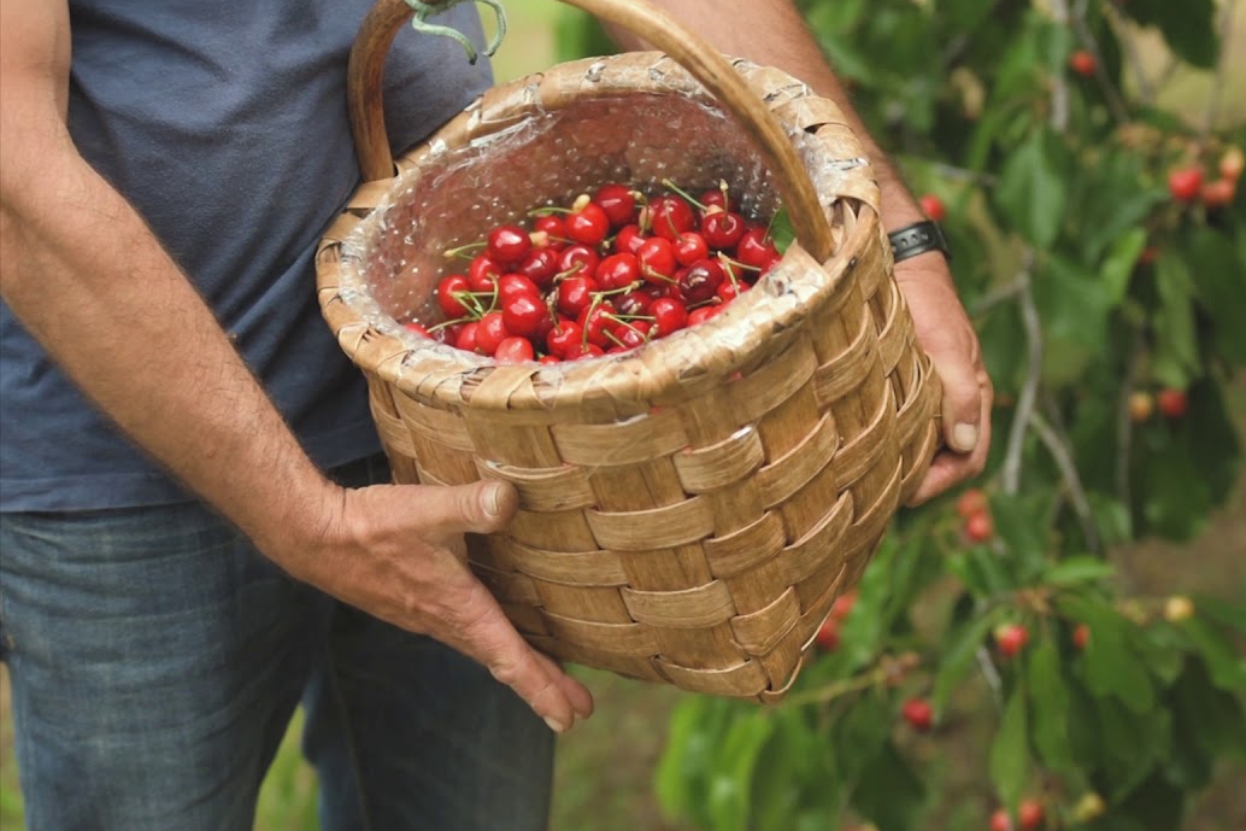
> What would a ruler say the pile of cherries is, lengthwise? Use feet.
0.7 ft
> What depth does the camera see the pile of cherries at? Use feet.
4.1 ft
> how long is the clear plastic lining actually, not in the image
Use feet.
1.0 ft
